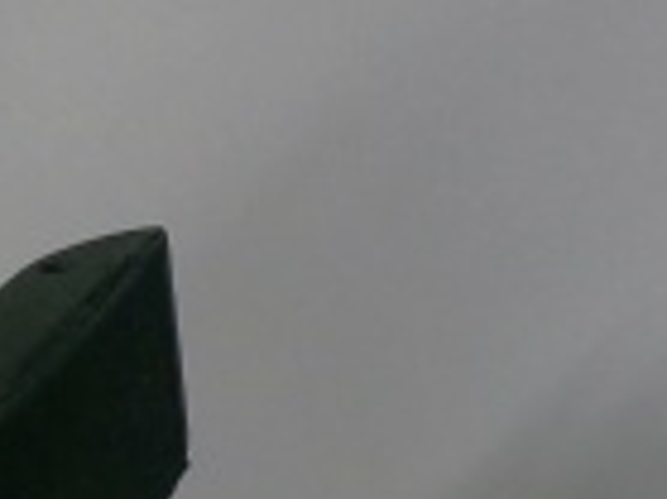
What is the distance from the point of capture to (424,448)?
150 millimetres

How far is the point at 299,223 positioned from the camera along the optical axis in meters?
0.18

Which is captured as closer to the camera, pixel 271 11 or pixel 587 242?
pixel 587 242

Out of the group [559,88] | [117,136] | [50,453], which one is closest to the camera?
[50,453]

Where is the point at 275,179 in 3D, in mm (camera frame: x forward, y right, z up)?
(181, -9, 12)

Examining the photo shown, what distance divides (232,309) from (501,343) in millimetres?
44

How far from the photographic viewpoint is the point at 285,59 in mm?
194

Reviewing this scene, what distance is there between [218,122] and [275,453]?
0.06 meters

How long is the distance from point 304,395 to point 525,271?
3.8cm

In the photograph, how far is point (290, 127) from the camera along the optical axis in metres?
0.19

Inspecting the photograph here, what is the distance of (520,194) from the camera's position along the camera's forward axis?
166 millimetres

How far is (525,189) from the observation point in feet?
0.55

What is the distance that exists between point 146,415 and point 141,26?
0.423 feet

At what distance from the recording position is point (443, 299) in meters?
0.16

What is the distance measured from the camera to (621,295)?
15.2cm

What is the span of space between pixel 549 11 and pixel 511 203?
4.1 centimetres

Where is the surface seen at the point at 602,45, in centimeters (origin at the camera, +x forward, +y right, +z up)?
(17.5, 4.7, 3.5)

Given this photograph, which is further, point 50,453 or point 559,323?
point 559,323

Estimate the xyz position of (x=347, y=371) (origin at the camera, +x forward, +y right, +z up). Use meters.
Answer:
(0.160, 0.003, -0.018)

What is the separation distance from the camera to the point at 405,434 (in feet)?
0.50

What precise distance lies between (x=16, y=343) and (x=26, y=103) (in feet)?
0.44

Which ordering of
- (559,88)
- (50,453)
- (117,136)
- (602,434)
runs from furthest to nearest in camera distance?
(117,136) → (559,88) → (602,434) → (50,453)

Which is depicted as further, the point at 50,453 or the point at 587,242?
the point at 587,242
